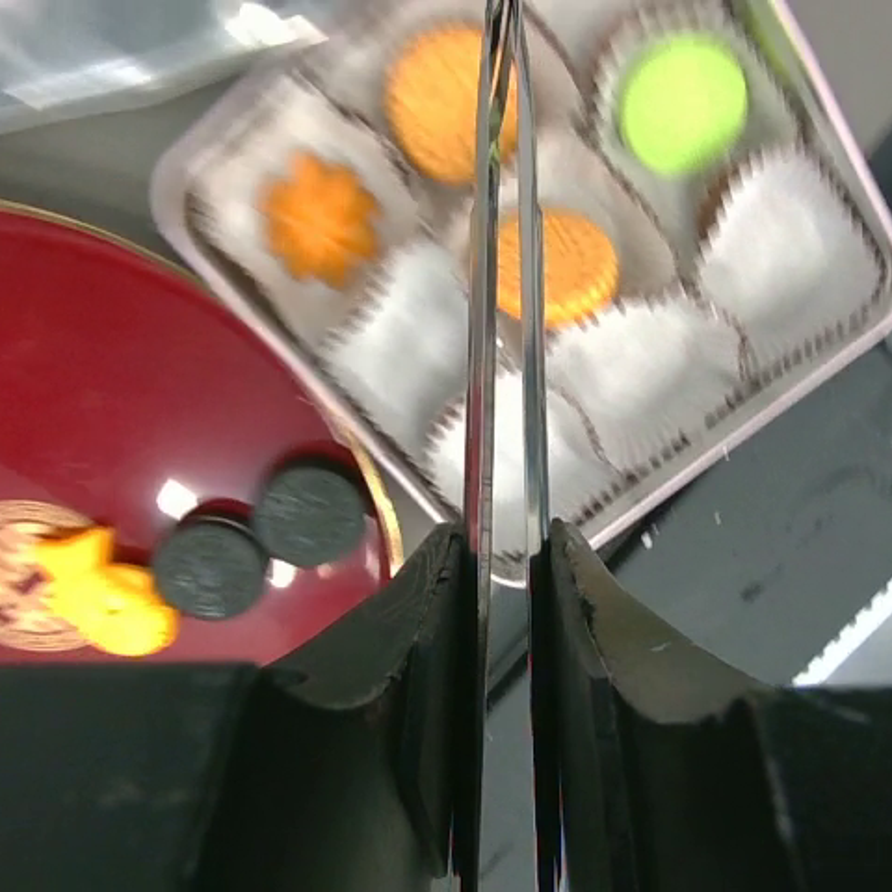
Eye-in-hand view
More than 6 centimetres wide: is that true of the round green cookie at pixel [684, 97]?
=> Nope.
